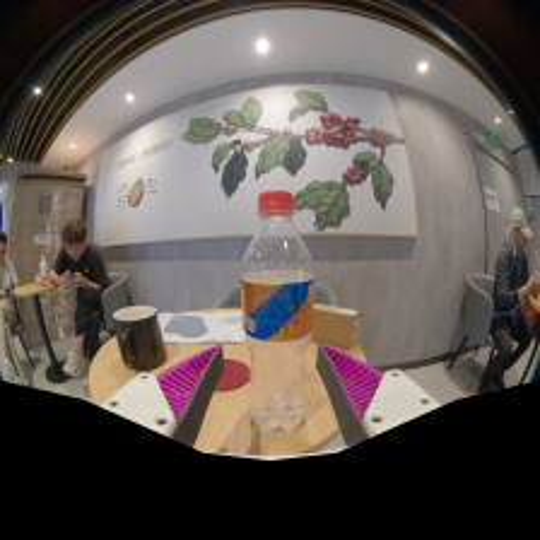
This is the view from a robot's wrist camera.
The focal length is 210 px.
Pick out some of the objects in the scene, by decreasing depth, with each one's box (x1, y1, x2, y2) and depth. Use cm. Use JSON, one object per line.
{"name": "gray chair", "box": [101, 272, 130, 335], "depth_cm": 144.2}
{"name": "coffee plant wall picture", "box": [181, 89, 405, 231], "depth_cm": 127.0}
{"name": "gray chair", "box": [215, 280, 338, 309], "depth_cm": 117.7}
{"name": "white paper placemat", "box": [159, 311, 243, 345], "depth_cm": 49.7}
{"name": "brown cardboard box", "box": [313, 304, 359, 350], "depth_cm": 39.5}
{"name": "red round coaster", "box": [215, 359, 251, 391], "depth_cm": 30.3}
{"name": "black mug", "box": [113, 306, 166, 371], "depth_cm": 27.8}
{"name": "small round table", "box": [89, 338, 366, 456], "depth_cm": 18.9}
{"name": "clear plastic bottle", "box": [241, 190, 313, 432], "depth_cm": 16.0}

